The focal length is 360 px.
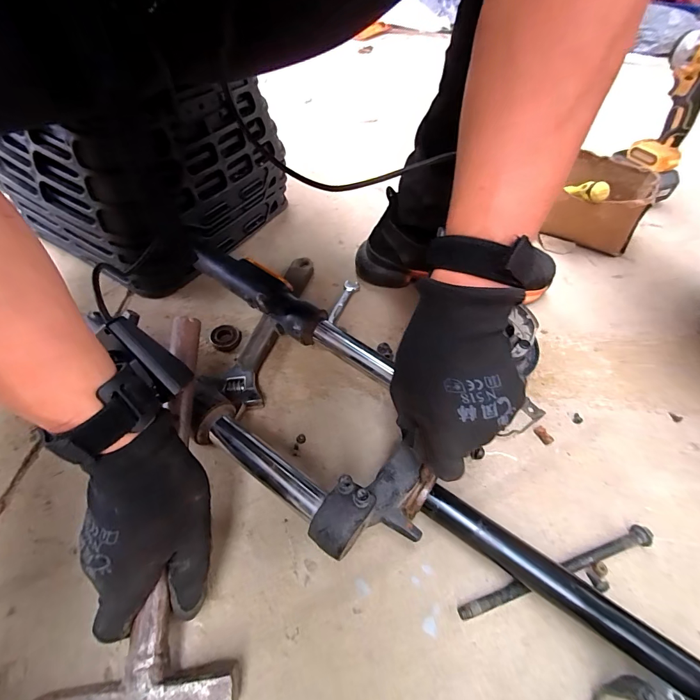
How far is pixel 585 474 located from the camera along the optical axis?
370 mm

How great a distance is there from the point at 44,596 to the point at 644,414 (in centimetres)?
59.8

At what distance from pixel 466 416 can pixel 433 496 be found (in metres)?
0.11

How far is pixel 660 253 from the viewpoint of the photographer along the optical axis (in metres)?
0.64

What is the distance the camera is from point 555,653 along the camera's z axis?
0.27 metres

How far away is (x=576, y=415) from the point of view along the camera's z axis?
408 mm

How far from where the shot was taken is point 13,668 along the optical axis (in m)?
0.25

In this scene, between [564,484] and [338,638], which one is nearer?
[338,638]

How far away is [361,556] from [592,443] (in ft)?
0.90

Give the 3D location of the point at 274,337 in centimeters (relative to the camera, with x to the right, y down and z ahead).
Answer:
(-9.0, -1.5, 43.8)

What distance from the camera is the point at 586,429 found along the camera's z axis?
40.1 cm

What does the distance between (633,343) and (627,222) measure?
0.22m

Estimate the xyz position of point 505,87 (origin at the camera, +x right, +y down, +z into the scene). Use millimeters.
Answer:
(81, -137, 191)

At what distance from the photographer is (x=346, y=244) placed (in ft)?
1.94

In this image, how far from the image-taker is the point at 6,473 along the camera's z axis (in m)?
0.33

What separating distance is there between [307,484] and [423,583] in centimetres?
12.5

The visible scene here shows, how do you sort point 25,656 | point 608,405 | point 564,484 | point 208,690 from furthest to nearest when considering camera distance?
point 608,405, point 564,484, point 25,656, point 208,690

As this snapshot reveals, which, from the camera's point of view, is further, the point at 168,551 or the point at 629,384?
the point at 629,384

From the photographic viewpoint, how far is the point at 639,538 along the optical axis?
32.2 centimetres

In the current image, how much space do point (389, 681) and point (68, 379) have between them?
0.29m

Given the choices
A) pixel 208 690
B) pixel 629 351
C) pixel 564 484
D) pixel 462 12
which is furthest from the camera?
pixel 629 351

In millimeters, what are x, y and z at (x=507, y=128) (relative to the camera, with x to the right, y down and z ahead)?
(83, -117, 192)
